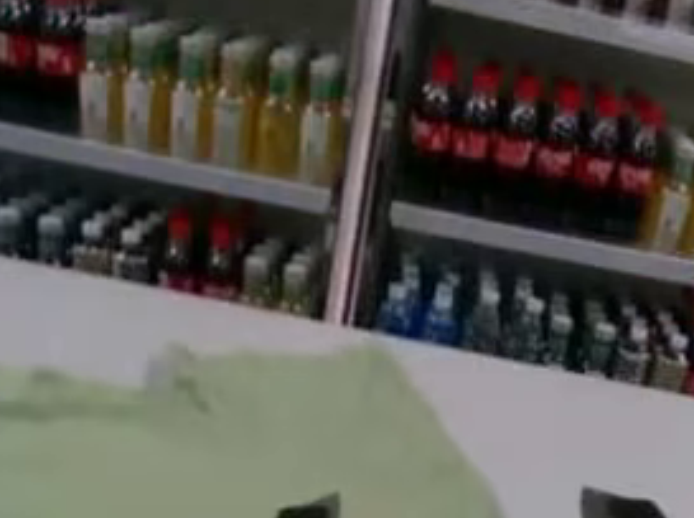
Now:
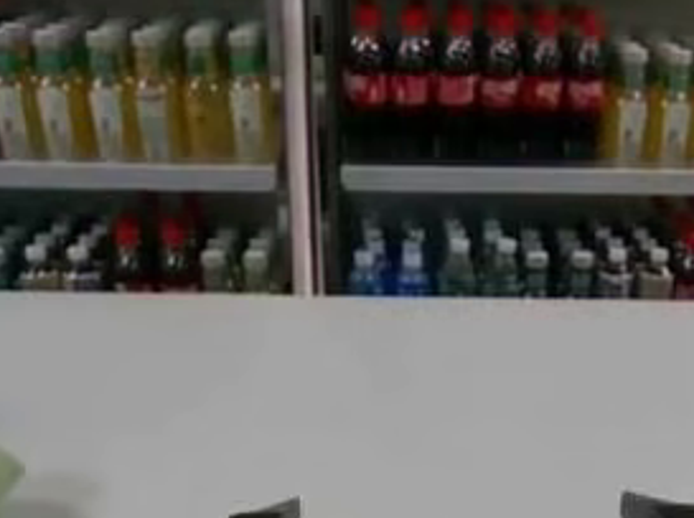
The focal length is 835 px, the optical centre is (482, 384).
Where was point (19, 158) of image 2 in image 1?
[94, 140]
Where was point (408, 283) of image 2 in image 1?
[435, 323]
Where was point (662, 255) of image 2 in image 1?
[681, 342]
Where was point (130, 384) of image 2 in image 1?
[170, 377]
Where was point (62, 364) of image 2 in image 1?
[111, 346]
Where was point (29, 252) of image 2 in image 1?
[85, 227]
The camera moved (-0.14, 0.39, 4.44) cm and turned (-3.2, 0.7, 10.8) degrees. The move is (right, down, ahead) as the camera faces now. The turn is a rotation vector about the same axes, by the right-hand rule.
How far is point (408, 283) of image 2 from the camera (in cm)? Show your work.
Match in image 1: (435, 323)
Lens distortion: small
Corrected for the turn = (435, 323) rotated by (3.2, -0.7, -10.8) degrees = (409, 287)
Shift in y = 287 - 283 = 4 px, too small to triangulate
Depth by eye ≈ 143.4 cm
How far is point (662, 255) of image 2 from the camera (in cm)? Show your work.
Match in image 1: (681, 342)
Lens distortion: small
Corrected for the turn = (681, 342) rotated by (3.2, -0.7, -10.8) degrees = (656, 260)
Shift in x = 656 - 662 = -6 px, too small to triangulate
Depth by eye ≈ 146.5 cm
